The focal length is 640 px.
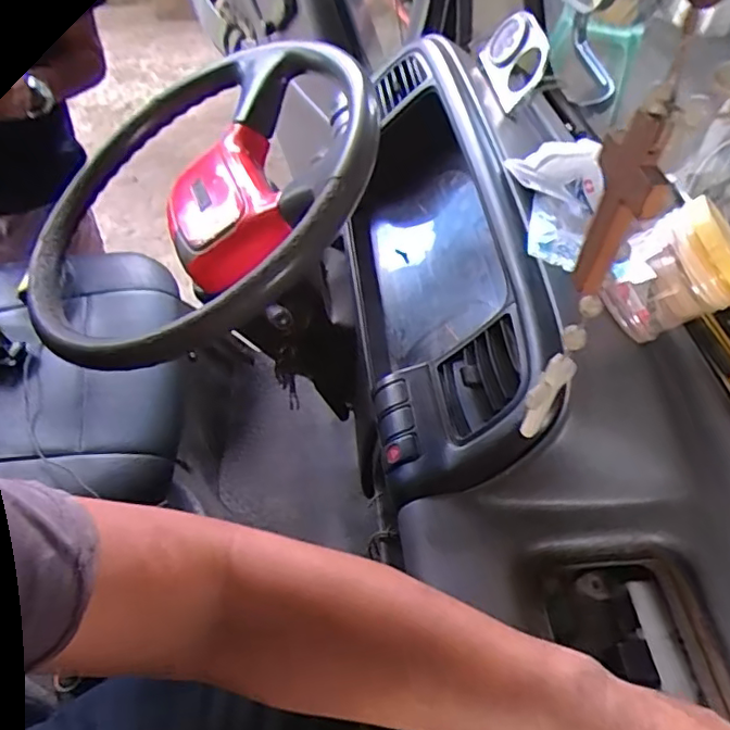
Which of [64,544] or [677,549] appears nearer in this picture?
[64,544]

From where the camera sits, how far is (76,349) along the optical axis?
0.553 metres

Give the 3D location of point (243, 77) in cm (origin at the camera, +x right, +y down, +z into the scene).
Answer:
(-13.7, -32.4, 72.0)

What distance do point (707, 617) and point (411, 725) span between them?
0.253 metres

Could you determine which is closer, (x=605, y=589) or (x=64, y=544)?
(x=64, y=544)

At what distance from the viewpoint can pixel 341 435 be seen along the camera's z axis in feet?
4.243

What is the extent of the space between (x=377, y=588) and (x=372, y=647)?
0.033 m

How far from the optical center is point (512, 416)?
490 millimetres

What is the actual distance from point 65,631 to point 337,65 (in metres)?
0.534

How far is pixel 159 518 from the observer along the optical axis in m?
0.368

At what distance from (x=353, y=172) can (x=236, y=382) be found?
2.775 feet

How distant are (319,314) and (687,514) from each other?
41.3cm

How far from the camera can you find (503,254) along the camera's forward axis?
0.550m

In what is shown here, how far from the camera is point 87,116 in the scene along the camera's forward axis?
250.6 centimetres

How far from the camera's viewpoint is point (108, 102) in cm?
259.6

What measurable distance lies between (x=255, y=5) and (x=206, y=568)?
1221 millimetres

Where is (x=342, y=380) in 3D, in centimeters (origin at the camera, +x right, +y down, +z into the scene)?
(-2.7, 1.9, 76.3)

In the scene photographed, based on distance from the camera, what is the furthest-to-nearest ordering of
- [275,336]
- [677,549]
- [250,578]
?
[275,336]
[677,549]
[250,578]

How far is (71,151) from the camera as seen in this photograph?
45.55 inches

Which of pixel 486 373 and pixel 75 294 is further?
pixel 75 294

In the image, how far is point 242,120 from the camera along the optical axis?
714mm

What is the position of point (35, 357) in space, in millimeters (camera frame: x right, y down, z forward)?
(-426, -9, 825)

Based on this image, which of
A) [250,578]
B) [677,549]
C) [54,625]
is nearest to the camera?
[54,625]
